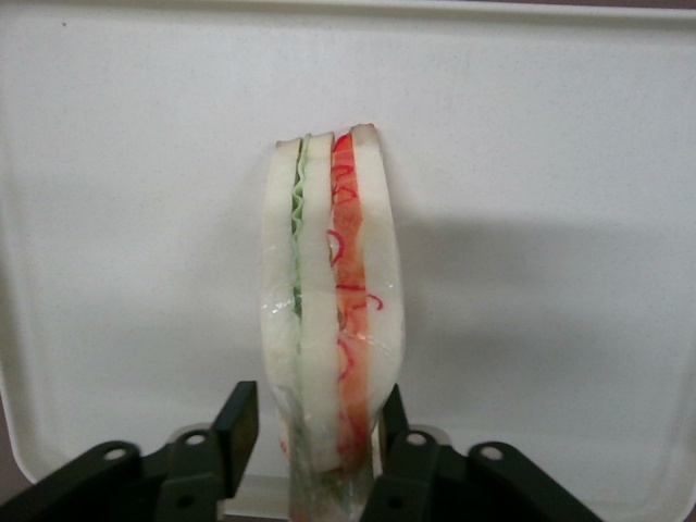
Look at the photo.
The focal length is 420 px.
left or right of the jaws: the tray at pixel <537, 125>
Right.
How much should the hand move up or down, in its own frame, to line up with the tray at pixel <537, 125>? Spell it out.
Eleven centimetres up.
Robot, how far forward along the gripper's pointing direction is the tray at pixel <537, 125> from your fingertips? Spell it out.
Four centimetres.
